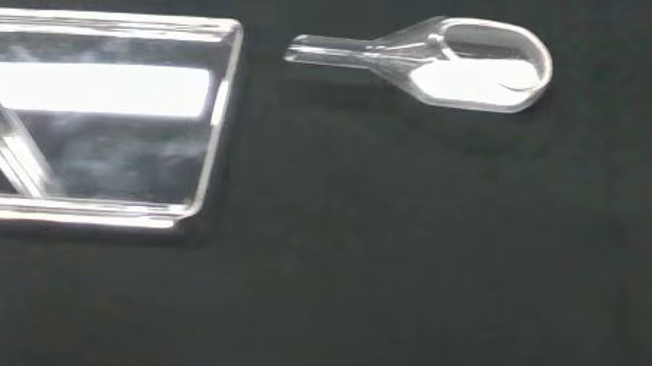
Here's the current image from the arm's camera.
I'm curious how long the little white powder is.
Probably 0.051 m.
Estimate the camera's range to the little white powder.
Looks like 0.366 m.
